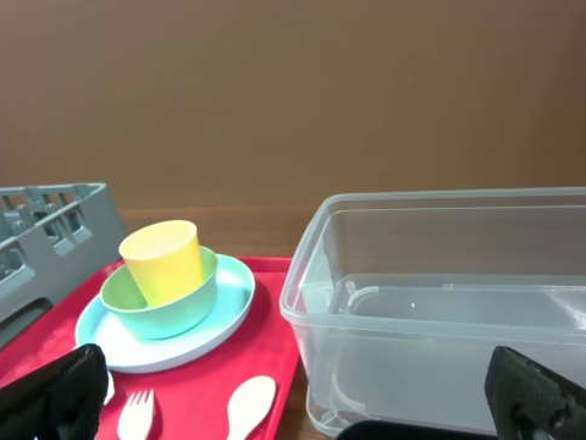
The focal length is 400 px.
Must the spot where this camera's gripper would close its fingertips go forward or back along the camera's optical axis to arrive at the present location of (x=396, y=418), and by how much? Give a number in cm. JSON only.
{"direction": "forward", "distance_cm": 18.2}

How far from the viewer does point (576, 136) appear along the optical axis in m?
0.512

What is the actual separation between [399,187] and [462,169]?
0.092 m

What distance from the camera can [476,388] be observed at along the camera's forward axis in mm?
238

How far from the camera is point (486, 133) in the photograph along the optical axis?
54.1cm

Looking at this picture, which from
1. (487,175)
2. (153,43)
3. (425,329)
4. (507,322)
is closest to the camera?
(425,329)

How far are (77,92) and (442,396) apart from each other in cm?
71.4

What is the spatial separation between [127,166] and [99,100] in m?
0.120

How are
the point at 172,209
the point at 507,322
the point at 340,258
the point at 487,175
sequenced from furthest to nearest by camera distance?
the point at 172,209 > the point at 487,175 > the point at 340,258 > the point at 507,322

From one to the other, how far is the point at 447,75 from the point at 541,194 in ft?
0.831

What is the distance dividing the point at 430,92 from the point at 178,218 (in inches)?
17.49

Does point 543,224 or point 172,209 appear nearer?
point 543,224

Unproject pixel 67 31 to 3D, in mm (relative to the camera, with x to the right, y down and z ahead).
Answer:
(-361, -303, 633)

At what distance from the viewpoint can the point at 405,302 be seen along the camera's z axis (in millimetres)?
389

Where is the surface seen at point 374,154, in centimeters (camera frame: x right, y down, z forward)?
(12.3, -9.9, 59.7)

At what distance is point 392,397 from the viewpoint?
0.263m

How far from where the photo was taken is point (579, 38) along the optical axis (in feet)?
1.533

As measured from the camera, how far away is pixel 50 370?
0.249ft

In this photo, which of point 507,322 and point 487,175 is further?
point 487,175

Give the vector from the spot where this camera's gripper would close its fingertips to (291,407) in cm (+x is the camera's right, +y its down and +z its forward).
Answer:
(-0.2, 10.8, 20.7)

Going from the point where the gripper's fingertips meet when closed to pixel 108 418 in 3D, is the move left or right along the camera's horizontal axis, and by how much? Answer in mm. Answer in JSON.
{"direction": "left", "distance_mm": 148}

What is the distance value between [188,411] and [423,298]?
0.237 m

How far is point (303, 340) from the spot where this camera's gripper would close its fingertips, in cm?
16.2

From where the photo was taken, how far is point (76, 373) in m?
0.082

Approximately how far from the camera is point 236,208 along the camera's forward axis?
0.686 meters

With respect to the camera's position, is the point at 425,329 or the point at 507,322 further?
the point at 507,322

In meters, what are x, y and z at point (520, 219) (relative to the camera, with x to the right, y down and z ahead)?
(0.206, -0.001, 0.355)
